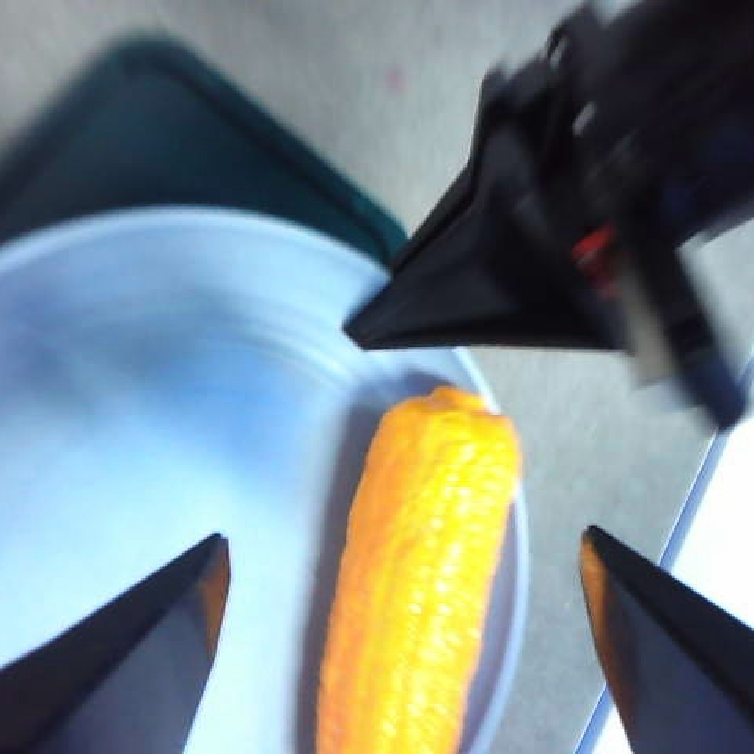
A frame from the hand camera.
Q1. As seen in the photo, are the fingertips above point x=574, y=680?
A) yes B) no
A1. A) yes

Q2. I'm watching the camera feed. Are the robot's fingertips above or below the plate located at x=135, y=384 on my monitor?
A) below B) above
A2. A) below

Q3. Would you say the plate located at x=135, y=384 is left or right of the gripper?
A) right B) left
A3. B) left

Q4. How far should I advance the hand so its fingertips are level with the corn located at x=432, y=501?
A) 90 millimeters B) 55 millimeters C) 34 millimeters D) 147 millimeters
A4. A) 90 millimeters

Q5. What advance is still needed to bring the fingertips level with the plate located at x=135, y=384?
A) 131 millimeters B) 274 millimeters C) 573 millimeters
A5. A) 131 millimeters

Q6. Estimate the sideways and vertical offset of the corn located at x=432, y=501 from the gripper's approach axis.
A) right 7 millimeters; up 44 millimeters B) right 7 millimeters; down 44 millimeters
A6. B) right 7 millimeters; down 44 millimeters

